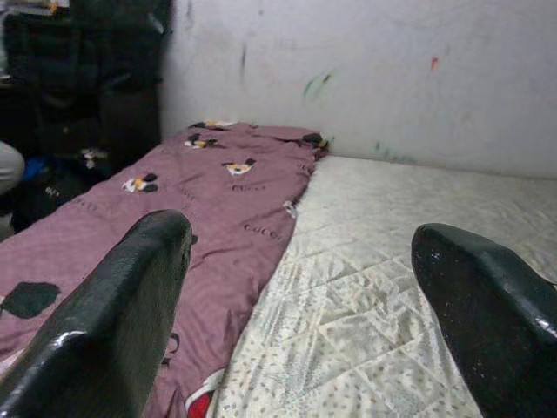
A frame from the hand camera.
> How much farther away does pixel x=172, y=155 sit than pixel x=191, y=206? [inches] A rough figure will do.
13 inches
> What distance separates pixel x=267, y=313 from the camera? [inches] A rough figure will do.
25 inches
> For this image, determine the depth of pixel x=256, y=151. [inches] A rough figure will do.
52 inches
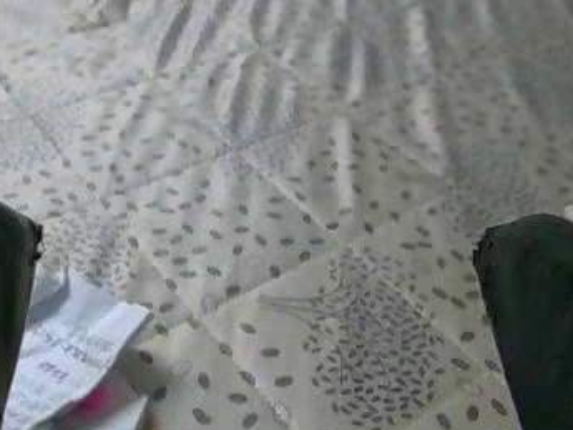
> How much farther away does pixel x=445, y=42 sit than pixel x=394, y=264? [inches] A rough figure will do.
8 inches
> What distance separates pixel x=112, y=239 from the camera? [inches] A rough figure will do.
14 inches
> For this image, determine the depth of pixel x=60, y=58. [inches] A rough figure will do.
20 inches
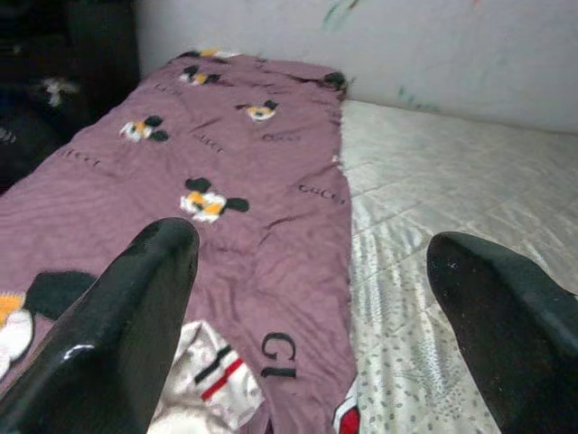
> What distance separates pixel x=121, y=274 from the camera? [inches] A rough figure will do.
3 inches
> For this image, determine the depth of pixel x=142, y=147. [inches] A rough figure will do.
32 inches
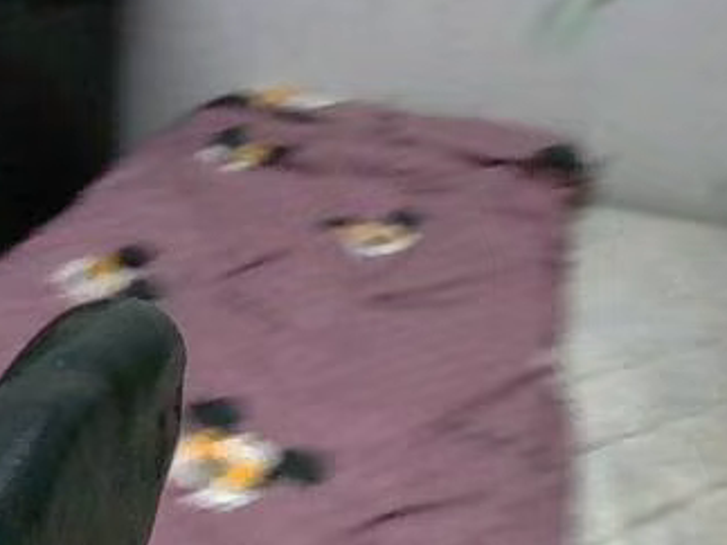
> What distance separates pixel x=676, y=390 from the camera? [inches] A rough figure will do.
36 inches
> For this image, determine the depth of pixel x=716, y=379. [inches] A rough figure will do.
37 inches
